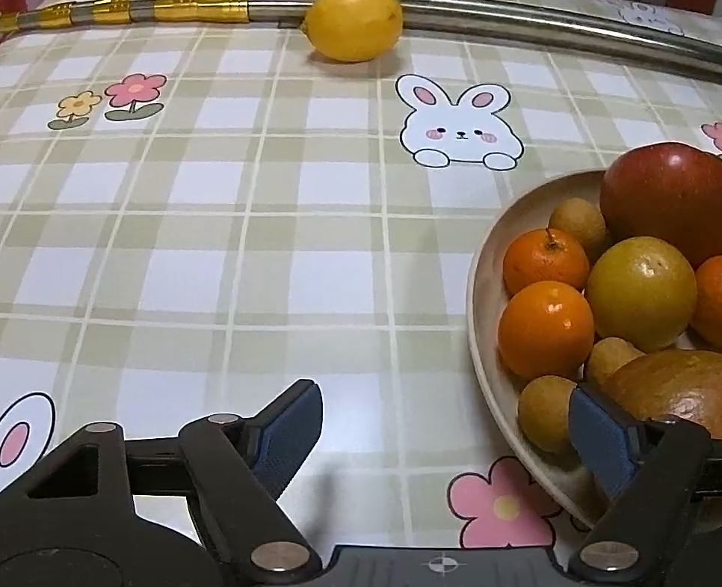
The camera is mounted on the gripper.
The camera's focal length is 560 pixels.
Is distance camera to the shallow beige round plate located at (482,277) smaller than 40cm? Yes.
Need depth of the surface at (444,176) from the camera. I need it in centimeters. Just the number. 28.2
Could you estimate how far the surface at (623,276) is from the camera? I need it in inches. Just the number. 7.4
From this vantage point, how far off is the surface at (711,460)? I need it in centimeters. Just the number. 8.2
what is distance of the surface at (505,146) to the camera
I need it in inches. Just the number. 11.9
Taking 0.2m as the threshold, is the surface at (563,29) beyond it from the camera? Yes.
